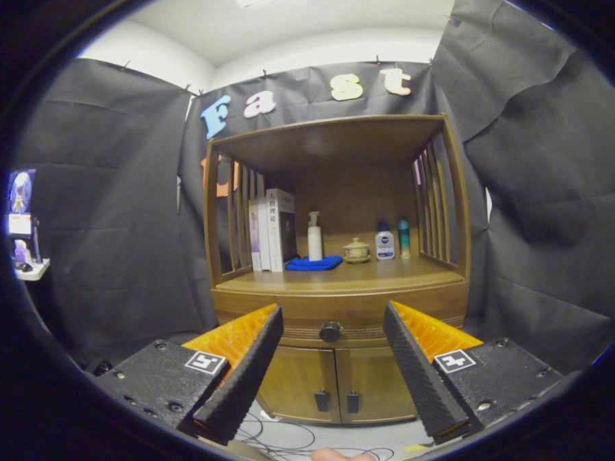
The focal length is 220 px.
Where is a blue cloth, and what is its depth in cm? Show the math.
Location: (299, 264)
Opposite edges: (285, 266), (340, 262)
Apparent span = sqrt((340 - 285)^2 + (266 - 262)^2) = 55 px
Real span ≈ 16.5 cm
Depth = focal length * real span / apparent span = 220 * 16.5 / 55 = 66.0 cm
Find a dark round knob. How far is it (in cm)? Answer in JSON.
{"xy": [330, 334], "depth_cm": 35.0}
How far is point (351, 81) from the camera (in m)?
0.927
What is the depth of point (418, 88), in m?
0.867
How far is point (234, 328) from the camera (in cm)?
9.1
